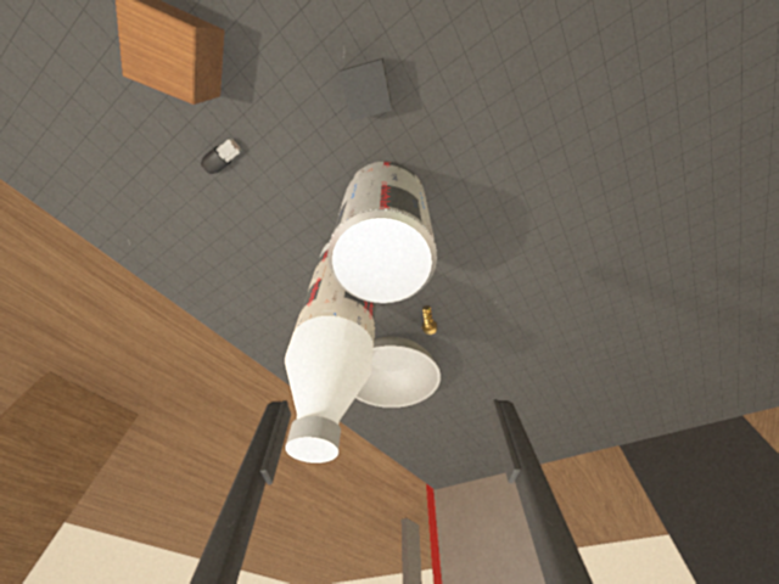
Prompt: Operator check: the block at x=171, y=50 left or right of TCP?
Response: left

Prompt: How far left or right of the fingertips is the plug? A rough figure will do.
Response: left 6 inches

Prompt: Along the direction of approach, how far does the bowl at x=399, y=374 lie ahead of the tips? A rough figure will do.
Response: 9 inches

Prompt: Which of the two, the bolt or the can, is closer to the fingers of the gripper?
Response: the can

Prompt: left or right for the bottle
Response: left

